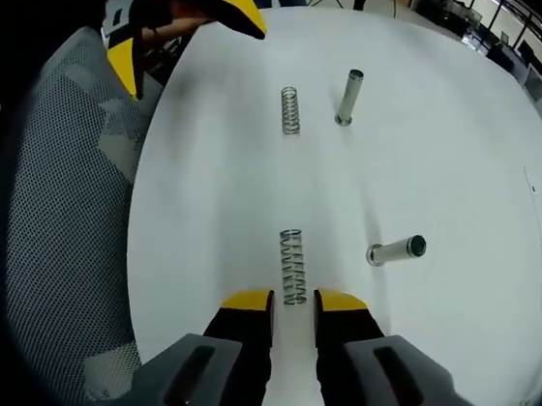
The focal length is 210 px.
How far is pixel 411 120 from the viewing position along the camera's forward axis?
17.3 cm

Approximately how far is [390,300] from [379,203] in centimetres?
7.8

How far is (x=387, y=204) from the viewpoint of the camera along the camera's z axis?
147mm

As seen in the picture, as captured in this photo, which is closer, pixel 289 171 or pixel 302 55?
pixel 289 171

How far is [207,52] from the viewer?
0.25 meters

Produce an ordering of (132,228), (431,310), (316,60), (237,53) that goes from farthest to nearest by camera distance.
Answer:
(237,53)
(316,60)
(132,228)
(431,310)

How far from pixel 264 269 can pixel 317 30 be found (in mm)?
369

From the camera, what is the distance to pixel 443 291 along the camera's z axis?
115 millimetres

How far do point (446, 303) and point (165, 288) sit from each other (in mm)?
239

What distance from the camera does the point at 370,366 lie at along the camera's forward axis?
0.04 m

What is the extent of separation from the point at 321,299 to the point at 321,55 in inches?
11.13

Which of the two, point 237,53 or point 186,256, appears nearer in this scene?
point 186,256

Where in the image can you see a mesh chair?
(67,216)

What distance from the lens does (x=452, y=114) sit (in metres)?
0.17

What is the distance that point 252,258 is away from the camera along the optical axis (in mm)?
144

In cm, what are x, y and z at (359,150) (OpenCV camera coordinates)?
(7.8, -4.7, 16.5)

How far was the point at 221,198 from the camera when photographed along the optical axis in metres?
0.16

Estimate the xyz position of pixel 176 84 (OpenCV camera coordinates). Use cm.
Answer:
(-13.3, -16.2, 22.7)
